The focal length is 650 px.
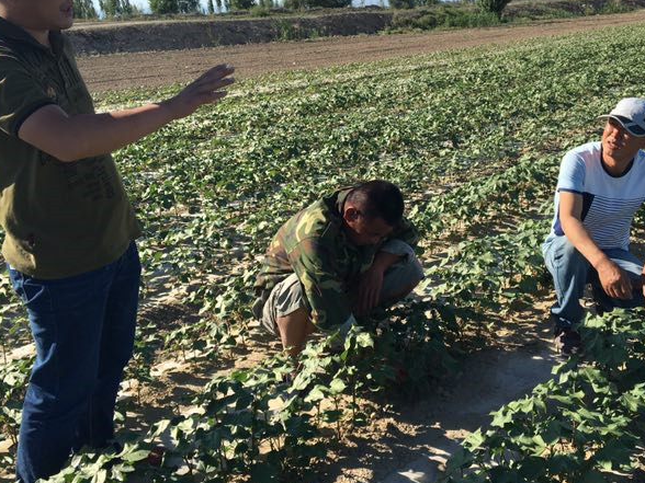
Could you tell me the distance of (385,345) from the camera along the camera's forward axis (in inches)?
132

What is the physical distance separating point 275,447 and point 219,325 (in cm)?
106

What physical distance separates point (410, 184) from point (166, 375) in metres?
3.74

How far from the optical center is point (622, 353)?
2.95m

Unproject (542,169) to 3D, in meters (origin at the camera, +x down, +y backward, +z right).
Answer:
(-0.76, -6.70, 2.31)

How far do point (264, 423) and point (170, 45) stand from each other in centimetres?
3632

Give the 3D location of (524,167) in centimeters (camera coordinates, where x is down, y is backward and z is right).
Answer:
(-76, -648, 205)

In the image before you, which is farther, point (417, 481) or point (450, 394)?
point (450, 394)

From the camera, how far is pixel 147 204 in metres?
7.24

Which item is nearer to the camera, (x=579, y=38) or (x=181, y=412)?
(x=181, y=412)

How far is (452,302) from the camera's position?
12.8 ft

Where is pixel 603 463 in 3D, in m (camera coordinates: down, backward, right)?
(0.82, -2.39, 1.04)

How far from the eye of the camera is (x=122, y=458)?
2465mm

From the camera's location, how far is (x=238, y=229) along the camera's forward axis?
6146 millimetres

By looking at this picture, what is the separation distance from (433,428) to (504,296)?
4.02 feet

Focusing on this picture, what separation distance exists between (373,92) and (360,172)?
756 centimetres

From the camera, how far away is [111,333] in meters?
2.75

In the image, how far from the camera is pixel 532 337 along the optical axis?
4026mm

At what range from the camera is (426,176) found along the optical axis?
7743 millimetres

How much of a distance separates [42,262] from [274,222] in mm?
3750

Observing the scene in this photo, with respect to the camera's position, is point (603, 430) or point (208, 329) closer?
point (603, 430)

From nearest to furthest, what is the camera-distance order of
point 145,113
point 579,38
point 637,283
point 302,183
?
1. point 145,113
2. point 637,283
3. point 302,183
4. point 579,38

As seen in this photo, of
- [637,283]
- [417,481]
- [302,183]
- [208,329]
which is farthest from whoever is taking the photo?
[302,183]
